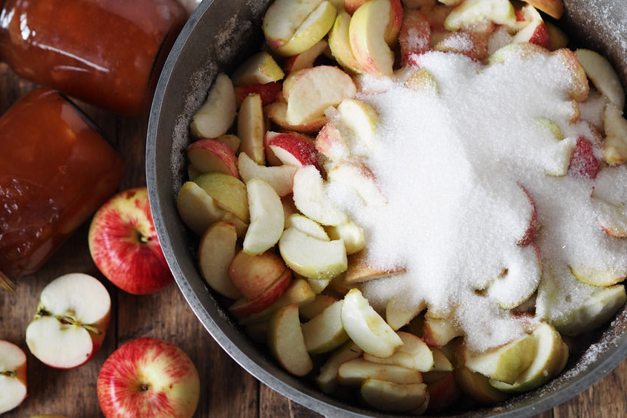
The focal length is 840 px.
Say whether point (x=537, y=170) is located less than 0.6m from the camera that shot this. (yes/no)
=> yes
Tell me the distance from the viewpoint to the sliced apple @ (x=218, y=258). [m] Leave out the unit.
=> 0.484
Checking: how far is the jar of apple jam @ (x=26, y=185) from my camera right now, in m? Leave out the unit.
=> 0.535
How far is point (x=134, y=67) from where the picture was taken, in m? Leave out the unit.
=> 0.535
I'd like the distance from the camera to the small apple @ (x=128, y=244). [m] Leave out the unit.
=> 0.550
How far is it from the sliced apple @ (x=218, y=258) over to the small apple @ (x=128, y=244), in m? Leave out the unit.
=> 0.092
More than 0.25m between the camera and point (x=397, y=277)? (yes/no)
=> yes
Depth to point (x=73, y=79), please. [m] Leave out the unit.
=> 0.547
